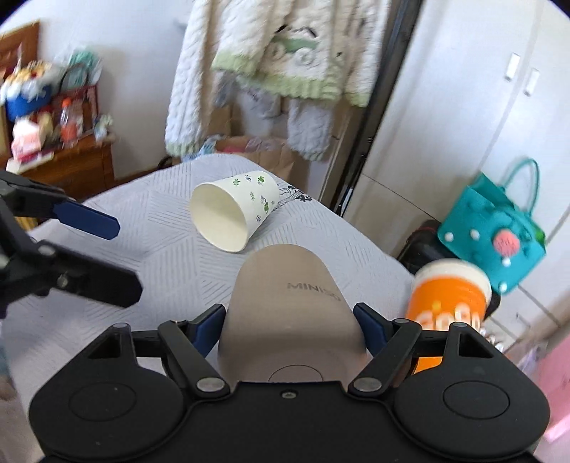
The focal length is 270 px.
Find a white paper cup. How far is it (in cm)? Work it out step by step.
Pixel: (228, 209)
Edges: (205, 182), (260, 224)
Span in pixels = √((260 − 205)² + (224 − 182)²) = 69 px
Physical span ≈ 6.5 cm
Depth = focal length × physical span ÷ span in pixels = 270 × 6.5 ÷ 69 = 25.4 cm
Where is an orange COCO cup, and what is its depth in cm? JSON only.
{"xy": [452, 290], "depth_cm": 19.4}
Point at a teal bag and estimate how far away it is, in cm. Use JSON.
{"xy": [485, 227], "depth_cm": 53.8}
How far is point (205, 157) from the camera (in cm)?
37.9
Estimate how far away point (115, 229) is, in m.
0.177
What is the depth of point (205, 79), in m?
0.691
